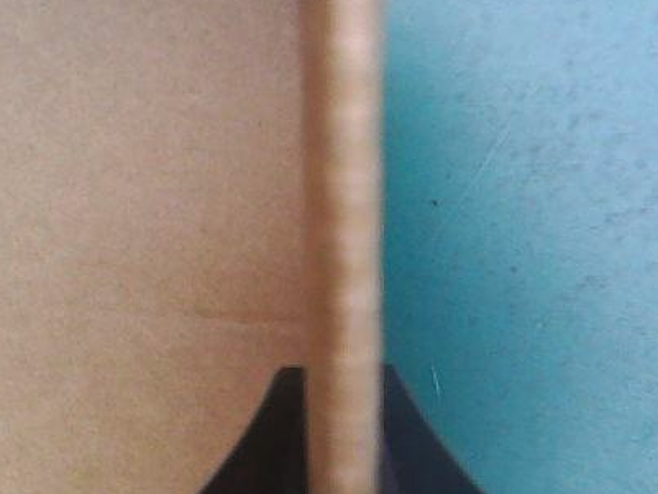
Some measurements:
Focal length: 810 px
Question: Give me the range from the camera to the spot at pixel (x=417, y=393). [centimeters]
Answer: ~25.6cm

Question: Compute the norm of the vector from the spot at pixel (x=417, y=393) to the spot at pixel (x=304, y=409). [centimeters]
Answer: ~15.7cm

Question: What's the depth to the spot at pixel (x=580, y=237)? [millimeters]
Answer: ~244mm

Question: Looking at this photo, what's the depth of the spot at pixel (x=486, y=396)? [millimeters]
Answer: ~252mm

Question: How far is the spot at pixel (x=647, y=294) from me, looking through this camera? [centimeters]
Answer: ~24.2cm

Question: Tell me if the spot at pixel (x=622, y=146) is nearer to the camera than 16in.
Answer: yep

